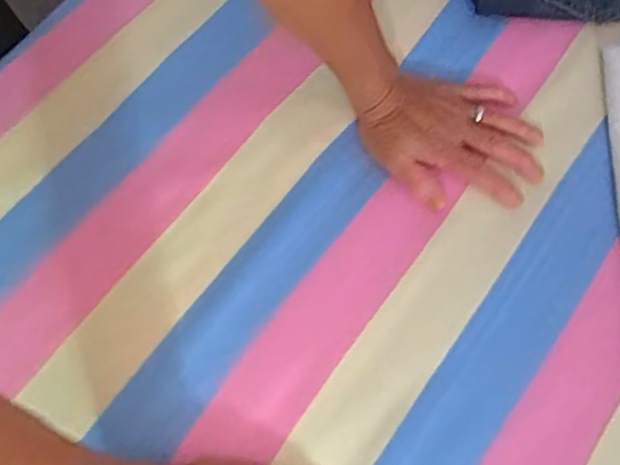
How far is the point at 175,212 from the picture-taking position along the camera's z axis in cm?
51.0

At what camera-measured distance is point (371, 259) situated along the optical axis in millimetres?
488

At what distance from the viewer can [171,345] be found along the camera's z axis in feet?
1.559

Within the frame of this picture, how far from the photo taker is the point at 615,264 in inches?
18.17

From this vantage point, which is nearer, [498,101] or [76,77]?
[498,101]

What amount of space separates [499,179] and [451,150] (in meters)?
0.043

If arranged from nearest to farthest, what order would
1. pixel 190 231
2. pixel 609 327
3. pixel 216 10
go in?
pixel 609 327 < pixel 190 231 < pixel 216 10

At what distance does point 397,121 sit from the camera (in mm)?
501

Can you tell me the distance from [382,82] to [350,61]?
0.037m

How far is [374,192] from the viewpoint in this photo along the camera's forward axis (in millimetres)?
502

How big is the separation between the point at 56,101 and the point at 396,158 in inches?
11.68

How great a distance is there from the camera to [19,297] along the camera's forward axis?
0.486m

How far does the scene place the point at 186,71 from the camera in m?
0.547

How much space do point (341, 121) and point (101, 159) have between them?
0.664ft

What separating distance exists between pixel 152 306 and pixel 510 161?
0.952 feet

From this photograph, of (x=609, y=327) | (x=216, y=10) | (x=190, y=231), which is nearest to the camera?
(x=609, y=327)

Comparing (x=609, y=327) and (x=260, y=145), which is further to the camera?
(x=260, y=145)

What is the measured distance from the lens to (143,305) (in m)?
0.479

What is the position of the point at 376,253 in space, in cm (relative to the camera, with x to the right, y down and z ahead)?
(5.1, 1.5, 48.9)

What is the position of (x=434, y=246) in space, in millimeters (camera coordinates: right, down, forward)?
(94, 10, 482)

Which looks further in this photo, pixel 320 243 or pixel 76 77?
pixel 76 77

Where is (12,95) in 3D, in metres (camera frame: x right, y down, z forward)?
(-0.257, -0.120, 0.560)

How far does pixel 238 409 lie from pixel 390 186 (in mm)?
194
